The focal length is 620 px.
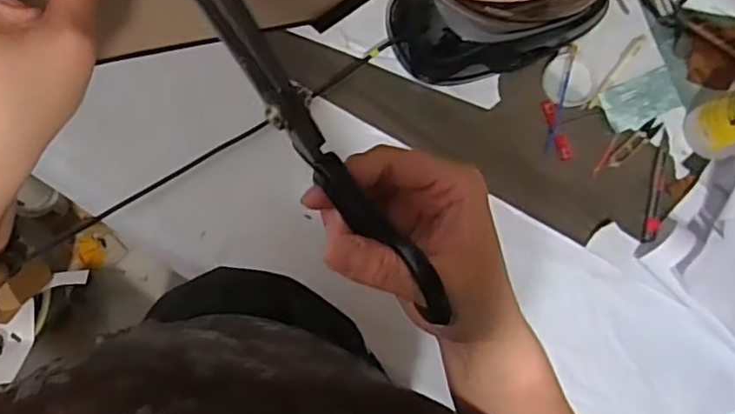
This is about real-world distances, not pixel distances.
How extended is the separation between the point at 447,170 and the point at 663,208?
69.0 centimetres

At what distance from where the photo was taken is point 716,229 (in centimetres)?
87.1

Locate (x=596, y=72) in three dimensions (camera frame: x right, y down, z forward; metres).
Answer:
(0.307, -0.185, 0.924)

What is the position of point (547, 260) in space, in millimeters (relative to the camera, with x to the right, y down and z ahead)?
(227, 70, 854)

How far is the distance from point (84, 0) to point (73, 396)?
17.2 cm

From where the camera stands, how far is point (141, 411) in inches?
10.11

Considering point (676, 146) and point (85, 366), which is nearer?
point (85, 366)

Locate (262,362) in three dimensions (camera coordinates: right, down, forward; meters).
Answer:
(-0.060, 0.087, 0.344)

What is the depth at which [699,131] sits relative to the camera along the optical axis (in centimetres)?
91.7

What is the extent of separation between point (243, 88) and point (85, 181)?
0.230 meters

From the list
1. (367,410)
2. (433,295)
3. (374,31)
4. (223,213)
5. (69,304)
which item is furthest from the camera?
(69,304)

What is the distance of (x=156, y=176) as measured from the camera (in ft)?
2.535

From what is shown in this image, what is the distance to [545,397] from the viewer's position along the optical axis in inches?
14.62

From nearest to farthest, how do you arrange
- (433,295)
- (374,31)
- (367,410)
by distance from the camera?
(433,295), (367,410), (374,31)

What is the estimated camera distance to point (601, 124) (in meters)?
0.907

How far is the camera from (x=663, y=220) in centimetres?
89.2

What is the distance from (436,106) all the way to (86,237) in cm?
93.4

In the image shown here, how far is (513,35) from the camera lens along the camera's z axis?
833 millimetres

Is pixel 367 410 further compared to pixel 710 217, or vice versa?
pixel 710 217

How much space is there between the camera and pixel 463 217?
1.014ft

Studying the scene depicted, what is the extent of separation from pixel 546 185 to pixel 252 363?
641mm

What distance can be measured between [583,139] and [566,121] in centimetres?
3.3
